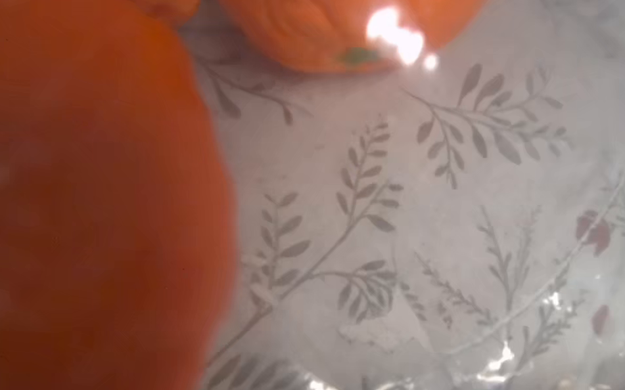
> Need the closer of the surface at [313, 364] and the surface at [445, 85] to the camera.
surface at [313, 364]
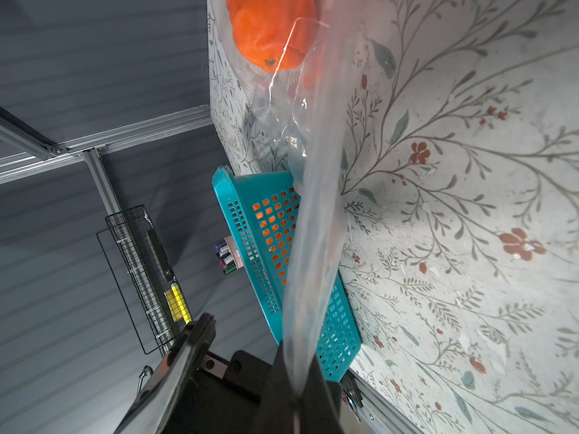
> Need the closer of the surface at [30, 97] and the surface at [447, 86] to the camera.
surface at [447, 86]
